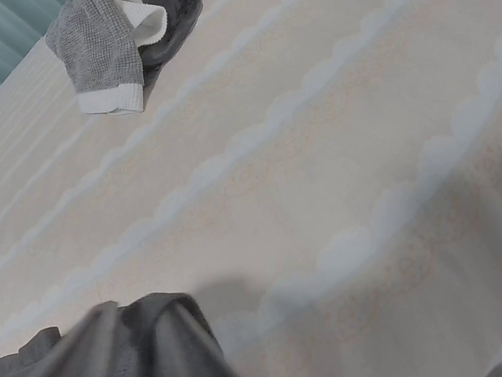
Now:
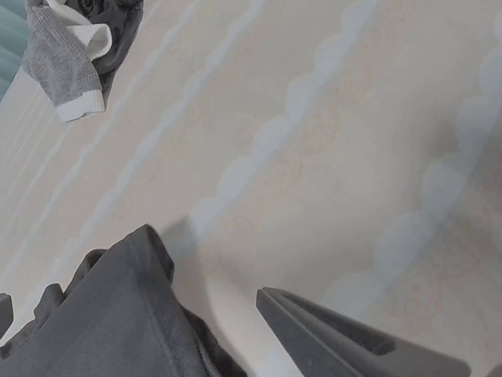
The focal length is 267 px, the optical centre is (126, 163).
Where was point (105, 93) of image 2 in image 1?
[146, 89]
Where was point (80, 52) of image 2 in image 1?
[126, 34]
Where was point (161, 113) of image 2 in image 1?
[233, 134]
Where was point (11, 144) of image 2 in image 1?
[14, 123]
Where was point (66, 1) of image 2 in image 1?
out of view
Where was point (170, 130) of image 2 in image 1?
[246, 161]
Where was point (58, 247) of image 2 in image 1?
[59, 271]
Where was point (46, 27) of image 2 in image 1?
out of view
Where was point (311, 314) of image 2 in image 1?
on the gripper
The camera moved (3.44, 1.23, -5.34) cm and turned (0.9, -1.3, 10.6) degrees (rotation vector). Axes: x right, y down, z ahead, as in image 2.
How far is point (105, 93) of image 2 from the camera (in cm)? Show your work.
Same point in image 1: (146, 89)
Lens distortion: small
With the camera's turn undone = (146, 89) rotated by (-0.9, 1.3, -10.6) degrees = (138, 90)
Parallax in x = 138 − 105 = 33 px
Pixels from centre = 138 − 126 = 12 px
Depth = (focal length × move right − pixels from centre × move ahead) ÷ parallax = (267 × 3.44 − 12 × (-5.34)) ÷ 33 = (918.48 − (-64.08)) ÷ 33 = 982.56 ÷ 33 = 29.8 cm
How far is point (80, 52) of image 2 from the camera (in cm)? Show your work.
Same point in image 1: (126, 34)
Lens distortion: too large to triangulate
Estimated depth ≈ 27.0 cm
